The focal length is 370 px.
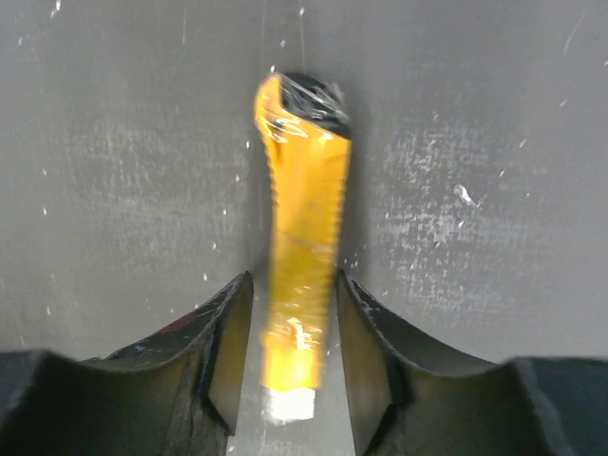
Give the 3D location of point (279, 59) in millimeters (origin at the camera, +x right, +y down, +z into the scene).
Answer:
(-8, -61, 131)

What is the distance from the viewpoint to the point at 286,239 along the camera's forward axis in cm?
13.7

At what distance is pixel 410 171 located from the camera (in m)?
0.139

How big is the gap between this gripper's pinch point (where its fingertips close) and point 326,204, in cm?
3.5

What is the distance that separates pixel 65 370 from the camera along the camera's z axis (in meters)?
0.032

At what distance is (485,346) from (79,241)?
0.589ft

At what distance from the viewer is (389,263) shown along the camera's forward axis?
0.150 meters

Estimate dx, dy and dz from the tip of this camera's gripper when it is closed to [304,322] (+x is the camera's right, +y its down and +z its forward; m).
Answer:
(0.004, 0.016, 0.000)

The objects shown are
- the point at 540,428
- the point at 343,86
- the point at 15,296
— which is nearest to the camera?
the point at 540,428

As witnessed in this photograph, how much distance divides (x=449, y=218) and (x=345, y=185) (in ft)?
0.139

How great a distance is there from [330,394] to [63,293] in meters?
0.139

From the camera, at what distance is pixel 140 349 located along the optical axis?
7.5 centimetres

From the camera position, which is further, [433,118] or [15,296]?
[15,296]

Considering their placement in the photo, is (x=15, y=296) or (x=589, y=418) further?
(x=15, y=296)

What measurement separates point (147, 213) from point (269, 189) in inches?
2.03

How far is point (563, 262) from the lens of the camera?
0.145 m

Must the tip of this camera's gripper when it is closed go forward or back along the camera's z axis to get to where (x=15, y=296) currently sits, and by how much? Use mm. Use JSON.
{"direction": "forward", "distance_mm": 20}

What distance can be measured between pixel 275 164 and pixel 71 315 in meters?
0.122

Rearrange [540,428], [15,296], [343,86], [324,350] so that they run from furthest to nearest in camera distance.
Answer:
[15,296] → [343,86] → [324,350] → [540,428]

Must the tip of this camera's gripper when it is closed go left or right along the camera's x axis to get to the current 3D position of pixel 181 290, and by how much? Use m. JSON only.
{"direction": "left", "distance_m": 0.049}

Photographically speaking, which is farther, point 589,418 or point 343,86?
point 343,86

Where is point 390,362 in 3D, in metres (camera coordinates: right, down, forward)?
(0.016, 0.024, 0.069)

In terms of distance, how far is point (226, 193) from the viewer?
147mm

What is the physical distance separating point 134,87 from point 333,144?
0.255ft

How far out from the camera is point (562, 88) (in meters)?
0.127

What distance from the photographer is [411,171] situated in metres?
0.139

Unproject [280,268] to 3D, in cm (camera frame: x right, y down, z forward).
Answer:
(-0.9, 1.4, 14.1)
